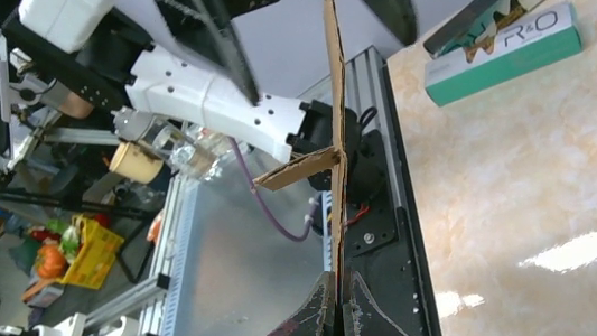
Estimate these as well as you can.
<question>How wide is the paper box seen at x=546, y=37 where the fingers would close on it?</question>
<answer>~5.3 centimetres</answer>
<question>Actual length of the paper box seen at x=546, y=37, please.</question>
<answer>~18.3 centimetres</answer>
